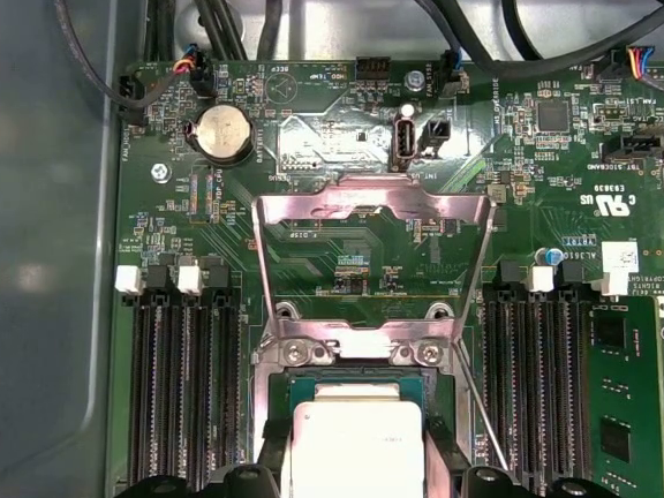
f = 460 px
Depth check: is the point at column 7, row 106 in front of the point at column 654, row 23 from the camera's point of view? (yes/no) Yes.
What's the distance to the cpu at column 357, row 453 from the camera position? 14.5cm.
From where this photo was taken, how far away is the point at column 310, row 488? 14.3cm.
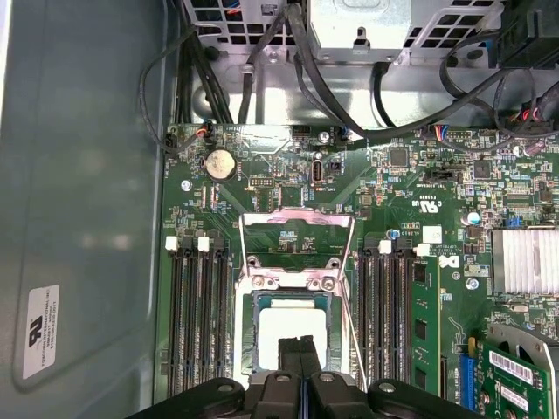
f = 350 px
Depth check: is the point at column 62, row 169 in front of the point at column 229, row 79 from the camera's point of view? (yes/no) Yes.
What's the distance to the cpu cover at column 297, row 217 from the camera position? 23.3cm.
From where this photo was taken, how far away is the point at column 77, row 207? 14.3cm.
